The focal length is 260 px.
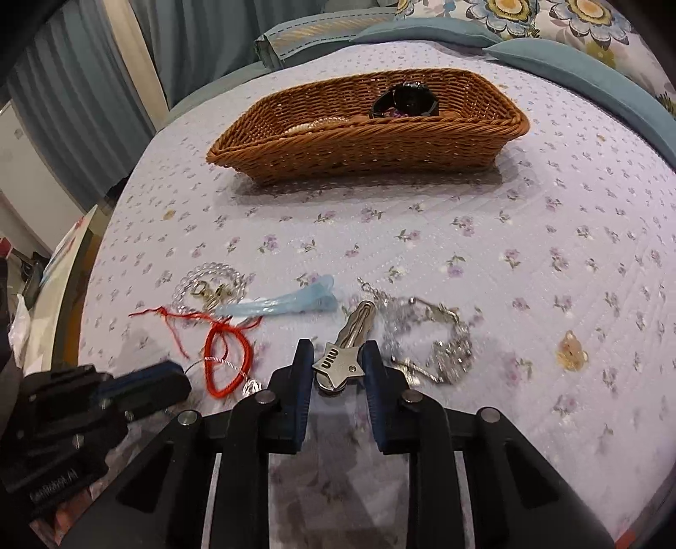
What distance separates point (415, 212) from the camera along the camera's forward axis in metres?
0.178

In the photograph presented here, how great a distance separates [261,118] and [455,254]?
28.1cm

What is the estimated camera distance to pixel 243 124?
0.245 m

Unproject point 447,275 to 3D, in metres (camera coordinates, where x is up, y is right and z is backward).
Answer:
(0.004, 0.064, -0.142)

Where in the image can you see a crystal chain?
(440, 334)

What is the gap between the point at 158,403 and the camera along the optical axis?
9.4cm

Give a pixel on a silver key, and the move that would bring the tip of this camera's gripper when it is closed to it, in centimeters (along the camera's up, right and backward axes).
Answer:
[344,353], offset (0.2, 0.3, 0.8)

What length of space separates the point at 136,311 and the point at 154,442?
0.184m

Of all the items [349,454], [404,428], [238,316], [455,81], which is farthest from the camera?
[455,81]

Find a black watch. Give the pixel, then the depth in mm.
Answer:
(408,101), 210 mm

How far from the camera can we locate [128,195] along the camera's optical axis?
14.72 inches

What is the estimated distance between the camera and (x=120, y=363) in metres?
0.153

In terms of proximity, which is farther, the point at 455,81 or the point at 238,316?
the point at 455,81

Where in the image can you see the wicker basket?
(368, 139)

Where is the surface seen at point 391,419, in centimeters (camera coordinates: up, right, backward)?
(-4.3, 1.7, -7.1)

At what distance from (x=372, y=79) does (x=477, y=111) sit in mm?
137

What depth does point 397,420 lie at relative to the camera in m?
0.071

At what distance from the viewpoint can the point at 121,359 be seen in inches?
6.12

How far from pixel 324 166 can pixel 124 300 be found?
23.4 centimetres

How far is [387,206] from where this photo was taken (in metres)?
0.188

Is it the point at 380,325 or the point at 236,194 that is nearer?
the point at 380,325
